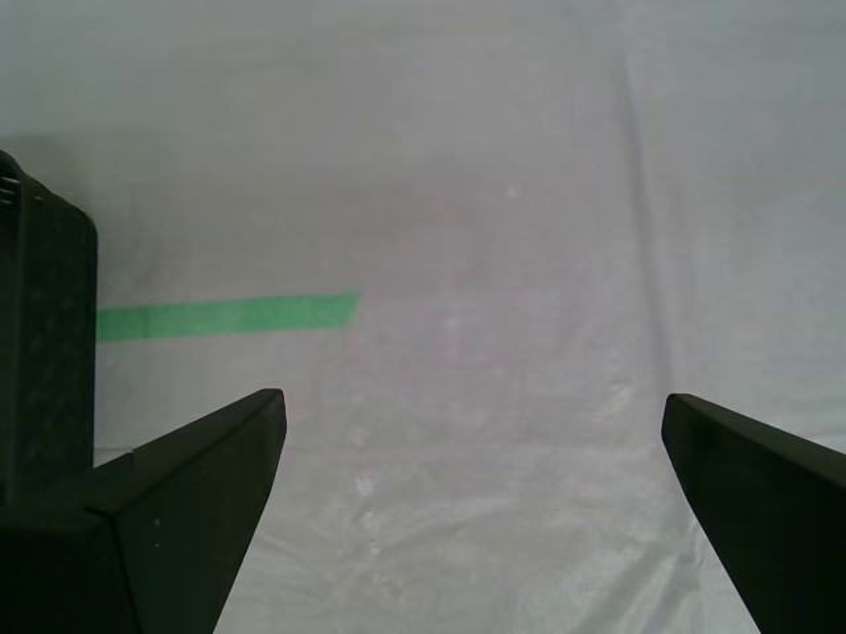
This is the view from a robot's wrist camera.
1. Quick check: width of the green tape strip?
19 mm
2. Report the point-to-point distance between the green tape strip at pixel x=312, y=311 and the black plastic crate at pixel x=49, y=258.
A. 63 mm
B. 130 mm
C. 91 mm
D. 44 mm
B
